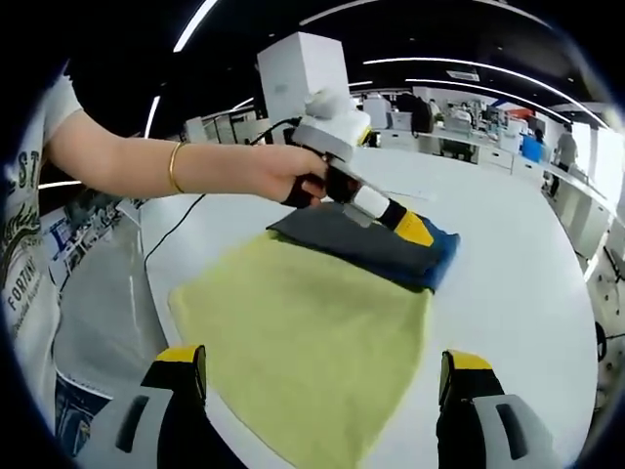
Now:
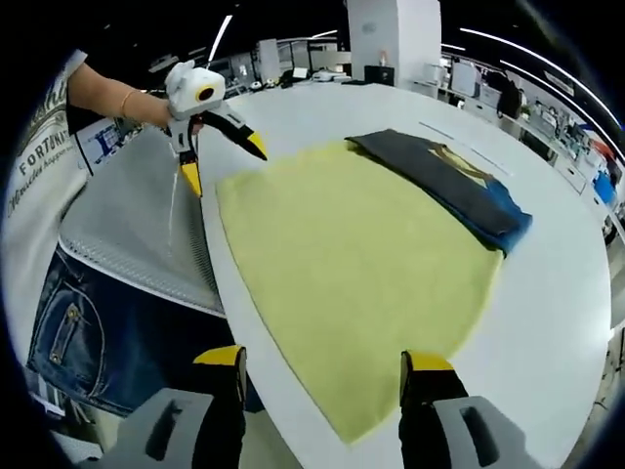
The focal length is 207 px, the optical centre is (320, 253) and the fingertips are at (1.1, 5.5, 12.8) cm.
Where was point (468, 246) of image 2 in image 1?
[393, 298]
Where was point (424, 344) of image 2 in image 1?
[373, 397]
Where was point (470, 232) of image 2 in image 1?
[392, 282]
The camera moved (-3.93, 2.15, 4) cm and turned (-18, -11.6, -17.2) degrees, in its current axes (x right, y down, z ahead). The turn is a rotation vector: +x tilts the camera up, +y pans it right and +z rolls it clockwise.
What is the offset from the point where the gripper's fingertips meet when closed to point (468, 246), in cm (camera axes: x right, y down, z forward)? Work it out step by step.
Match in image 1: (393, 298)
Lens distortion: too large to triangulate
Estimated depth: about 19.3 cm
Right of the camera: about 16.9 cm
Down from the camera: about -0.8 cm
Offset = (right, down, depth) - fingertips = (16.9, -0.8, 19.3) - (1.1, 5.5, 12.8) = (15.8, -6.3, 6.5) cm
If I closed now, would that point be between the fingertips? no
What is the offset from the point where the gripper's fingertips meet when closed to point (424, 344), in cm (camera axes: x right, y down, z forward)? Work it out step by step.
Match in image 1: (373, 397)
Lens distortion: too large to triangulate
Estimated depth: about 14.2 cm
Right of the camera: about 8.5 cm
Down from the camera: about 7.4 cm
Offset = (right, down, depth) - fingertips = (8.5, 7.4, 14.2) - (1.1, 5.5, 12.8) = (7.4, 1.9, 1.4) cm
If I closed now, would that point be between the fingertips? no
